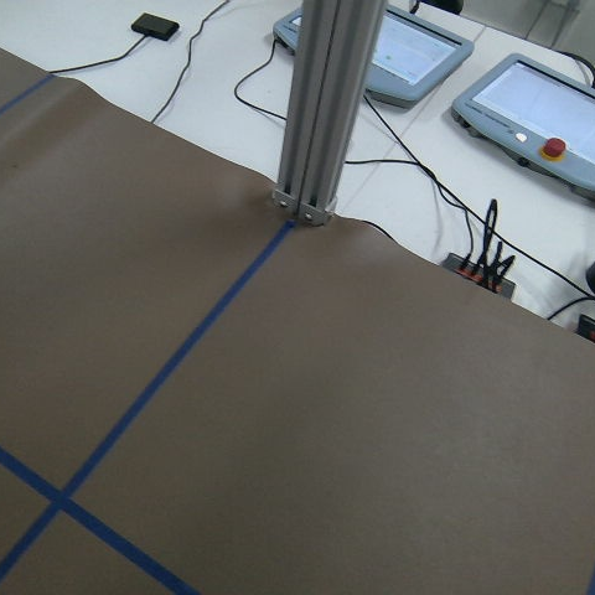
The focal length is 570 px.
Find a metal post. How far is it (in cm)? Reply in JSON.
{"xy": [322, 112], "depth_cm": 52.0}
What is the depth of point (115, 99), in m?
0.862
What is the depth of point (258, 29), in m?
0.983
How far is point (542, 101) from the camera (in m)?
0.888
